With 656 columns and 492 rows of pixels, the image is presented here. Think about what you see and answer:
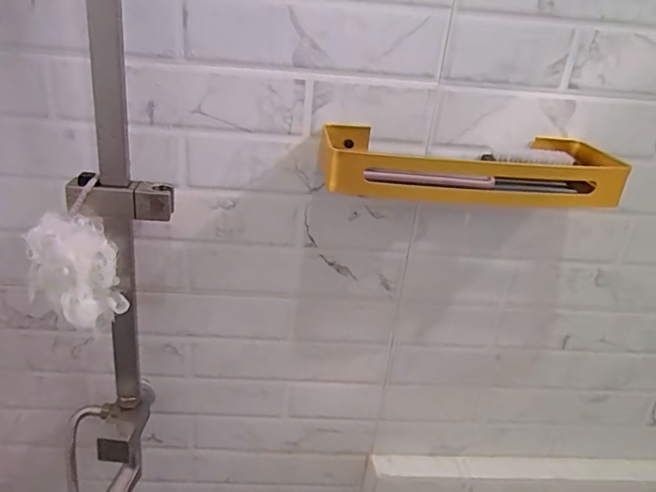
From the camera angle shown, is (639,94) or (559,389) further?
(559,389)

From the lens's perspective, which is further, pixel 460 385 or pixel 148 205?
pixel 460 385

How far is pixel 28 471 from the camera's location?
31.23 inches

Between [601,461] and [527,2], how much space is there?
739mm

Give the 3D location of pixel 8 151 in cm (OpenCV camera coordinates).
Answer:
(-43.2, -12.8, 65.7)

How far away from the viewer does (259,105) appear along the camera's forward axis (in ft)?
1.90

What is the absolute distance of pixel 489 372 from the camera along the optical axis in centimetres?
76.5

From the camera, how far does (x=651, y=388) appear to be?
81.6cm

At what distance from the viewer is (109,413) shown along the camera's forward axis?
674 mm

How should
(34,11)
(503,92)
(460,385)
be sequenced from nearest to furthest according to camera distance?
(34,11)
(503,92)
(460,385)

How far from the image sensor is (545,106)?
60.9cm

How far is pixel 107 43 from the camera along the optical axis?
0.49 meters

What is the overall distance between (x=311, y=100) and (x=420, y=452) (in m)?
0.59

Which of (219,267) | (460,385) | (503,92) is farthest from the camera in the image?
(460,385)

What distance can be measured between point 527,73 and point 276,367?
20.38 inches

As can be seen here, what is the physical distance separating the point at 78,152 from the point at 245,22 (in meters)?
0.25

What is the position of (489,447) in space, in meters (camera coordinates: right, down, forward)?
(0.267, 0.333, 0.835)

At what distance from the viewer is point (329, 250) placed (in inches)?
26.39

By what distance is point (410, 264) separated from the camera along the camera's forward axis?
687mm

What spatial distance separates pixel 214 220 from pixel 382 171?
0.775 ft

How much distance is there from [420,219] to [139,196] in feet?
1.15

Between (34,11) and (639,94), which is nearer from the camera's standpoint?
(34,11)

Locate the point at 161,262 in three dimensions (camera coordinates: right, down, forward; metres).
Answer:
(-0.222, 0.021, 0.655)
